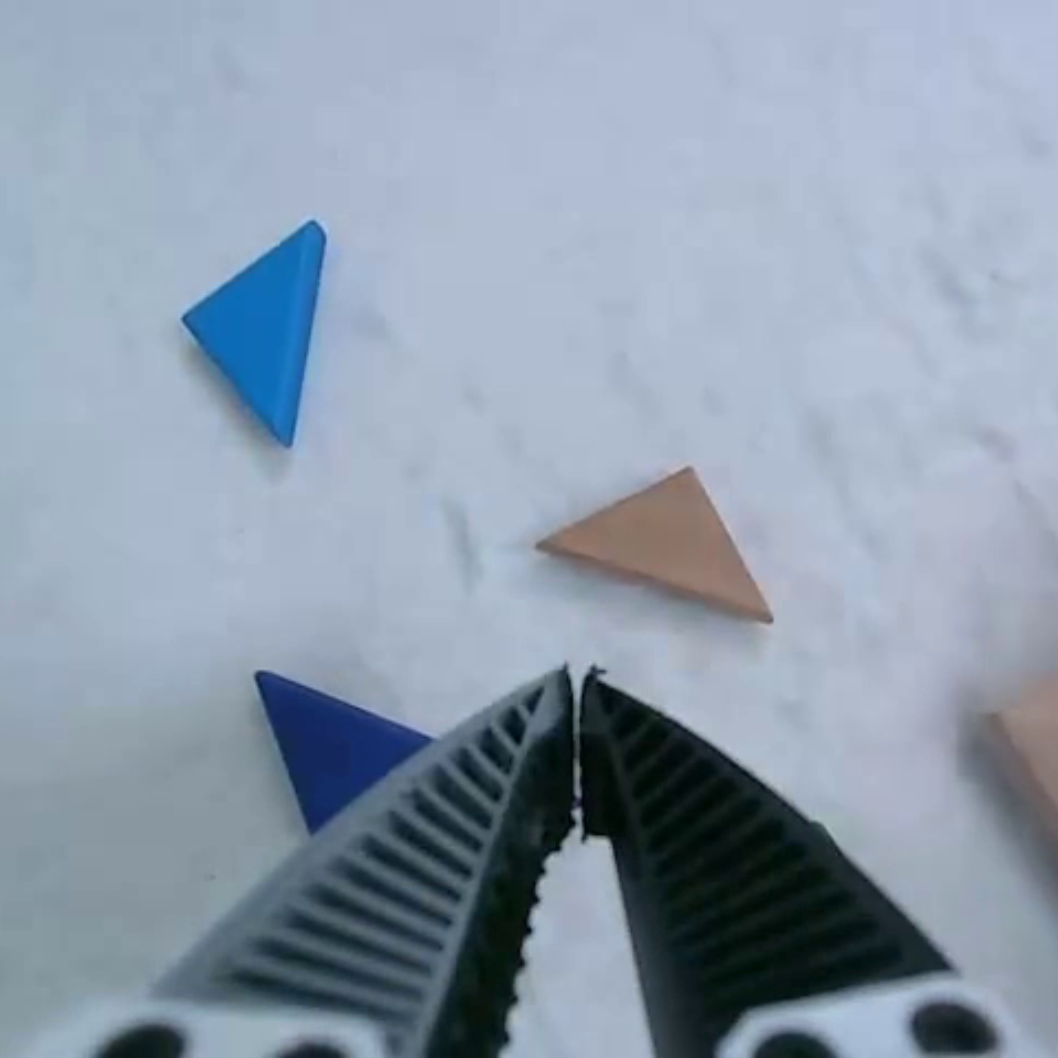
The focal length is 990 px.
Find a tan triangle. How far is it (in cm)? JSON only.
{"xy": [668, 547], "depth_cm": 19.0}
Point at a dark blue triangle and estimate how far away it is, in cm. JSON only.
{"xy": [336, 741], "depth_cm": 18.3}
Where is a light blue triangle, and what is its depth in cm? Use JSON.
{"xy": [265, 325], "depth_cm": 19.7}
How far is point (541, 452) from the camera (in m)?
0.201
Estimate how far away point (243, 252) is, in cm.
20.9
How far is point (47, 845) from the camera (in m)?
0.186
